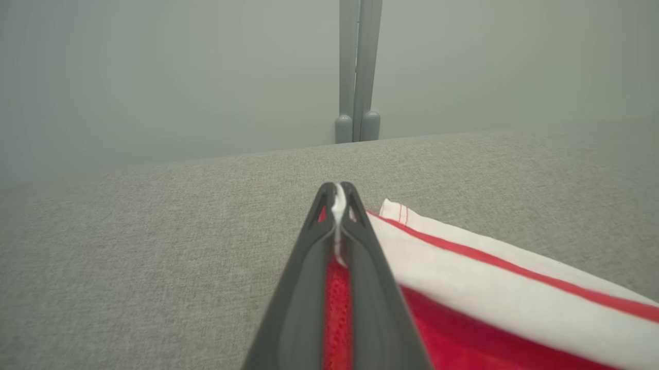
- the spot at (359, 14) distance from lens: 16.6 inches
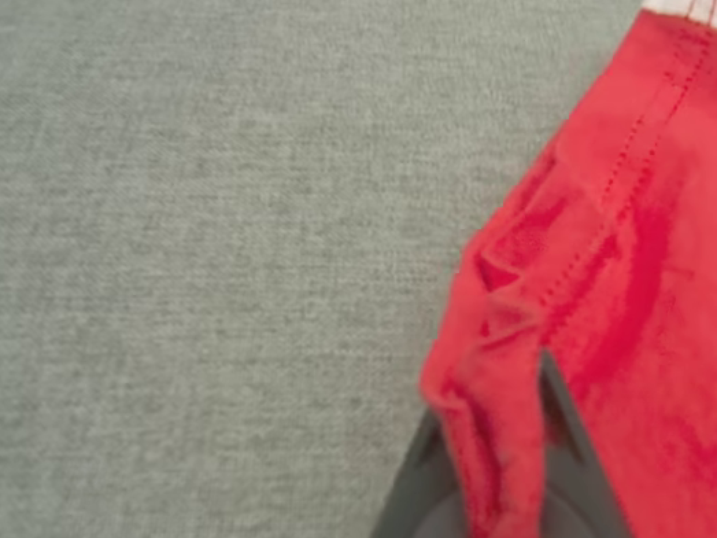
- the spot at (221, 397) distance from lens: 4.3 inches
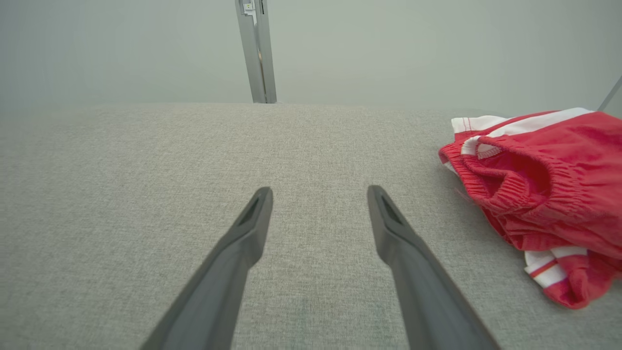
- the spot at (573, 215) distance from lens: 5.4 inches
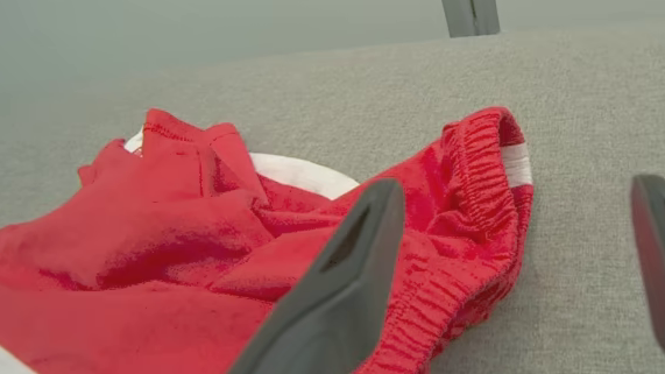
- the spot at (607, 112) distance from lens: 11.8 inches
